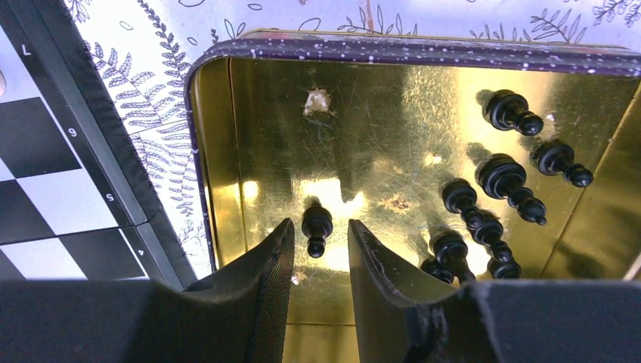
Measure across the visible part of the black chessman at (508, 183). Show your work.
Actual size ≈ 3.4 cm
Endpoints: (485, 164), (544, 214)
Size in the image = sqrt((544 - 485)^2 + (214 - 164)^2) = 77 px
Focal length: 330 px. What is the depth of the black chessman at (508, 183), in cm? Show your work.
Distance = focal length * actual size / size in the image = 330 * 3.4 / 77 = 14.6 cm
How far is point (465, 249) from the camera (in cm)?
16.9
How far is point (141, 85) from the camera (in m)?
0.139
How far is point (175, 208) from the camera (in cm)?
17.0
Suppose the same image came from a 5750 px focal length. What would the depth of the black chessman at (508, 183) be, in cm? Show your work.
Distance = focal length * actual size / size in the image = 5750 * 3.4 / 77 = 253.9 cm
